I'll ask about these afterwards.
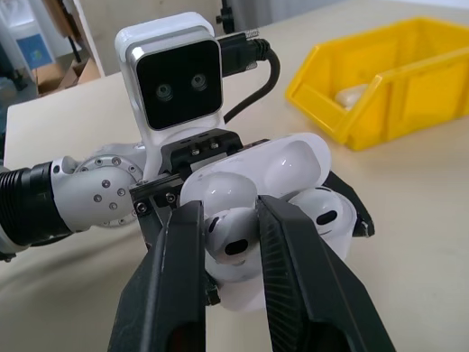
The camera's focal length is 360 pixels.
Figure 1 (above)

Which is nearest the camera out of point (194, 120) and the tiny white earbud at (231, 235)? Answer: The tiny white earbud at (231, 235).
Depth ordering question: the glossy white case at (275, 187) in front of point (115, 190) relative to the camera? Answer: Yes.
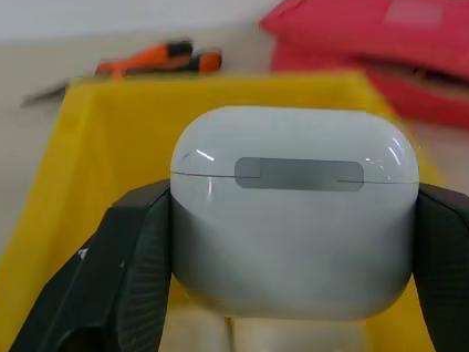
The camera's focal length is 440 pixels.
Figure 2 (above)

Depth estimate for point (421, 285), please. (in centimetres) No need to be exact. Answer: 9cm.
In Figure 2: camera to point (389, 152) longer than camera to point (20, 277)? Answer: No.
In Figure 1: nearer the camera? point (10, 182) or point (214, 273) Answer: Point (214, 273).
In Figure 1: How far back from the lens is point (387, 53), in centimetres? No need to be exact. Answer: 46cm.
